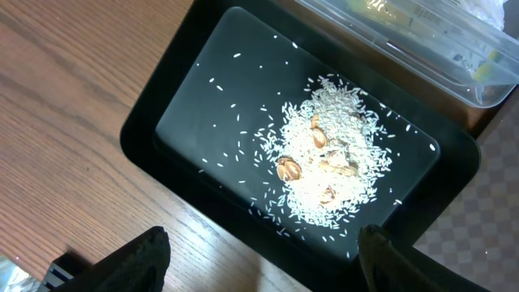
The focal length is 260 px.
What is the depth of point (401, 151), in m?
0.251
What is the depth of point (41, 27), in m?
0.288
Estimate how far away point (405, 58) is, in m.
0.239
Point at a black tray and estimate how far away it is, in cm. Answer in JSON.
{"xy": [170, 136], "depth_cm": 28.1}
